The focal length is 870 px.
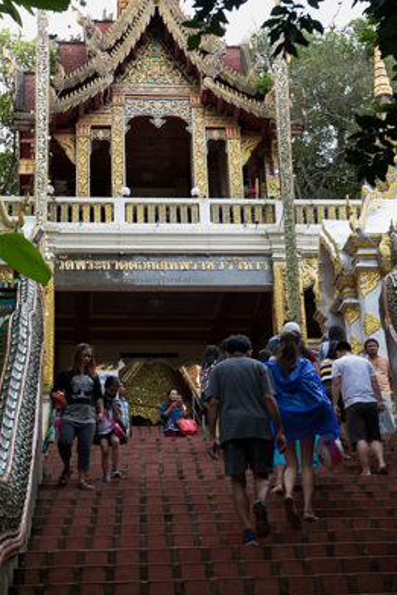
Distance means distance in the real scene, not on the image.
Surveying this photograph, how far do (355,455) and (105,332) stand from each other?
1201cm

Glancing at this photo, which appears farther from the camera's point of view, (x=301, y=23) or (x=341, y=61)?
(x=341, y=61)

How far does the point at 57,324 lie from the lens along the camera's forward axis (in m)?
18.9

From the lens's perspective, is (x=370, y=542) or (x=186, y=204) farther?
(x=186, y=204)

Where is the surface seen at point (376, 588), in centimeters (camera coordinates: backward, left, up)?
(-451, -91, -149)

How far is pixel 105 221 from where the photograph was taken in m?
16.4

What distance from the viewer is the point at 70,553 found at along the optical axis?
495 cm

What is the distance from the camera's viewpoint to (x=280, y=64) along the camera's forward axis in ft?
51.1

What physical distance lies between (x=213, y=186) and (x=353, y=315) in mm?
7740

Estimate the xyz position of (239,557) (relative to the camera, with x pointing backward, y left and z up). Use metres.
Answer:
(-4.88, -0.23, -1.45)

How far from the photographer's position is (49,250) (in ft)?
51.9

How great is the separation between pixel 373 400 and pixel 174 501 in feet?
5.64

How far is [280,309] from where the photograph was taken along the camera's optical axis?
52.6ft

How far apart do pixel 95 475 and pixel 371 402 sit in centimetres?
263

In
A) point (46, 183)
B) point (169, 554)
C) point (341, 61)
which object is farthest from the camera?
point (341, 61)

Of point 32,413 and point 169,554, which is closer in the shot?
point 169,554

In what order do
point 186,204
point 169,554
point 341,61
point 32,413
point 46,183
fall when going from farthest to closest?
point 341,61 → point 186,204 → point 46,183 → point 32,413 → point 169,554

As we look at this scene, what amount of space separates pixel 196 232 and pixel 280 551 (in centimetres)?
1174

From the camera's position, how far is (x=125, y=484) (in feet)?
23.0

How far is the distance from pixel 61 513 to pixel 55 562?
1.14 meters

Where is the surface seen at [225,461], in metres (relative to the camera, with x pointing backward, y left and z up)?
(-5.24, -0.16, -0.99)

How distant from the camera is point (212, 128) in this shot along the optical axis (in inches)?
723

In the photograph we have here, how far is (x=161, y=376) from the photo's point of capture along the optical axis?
19.3 meters
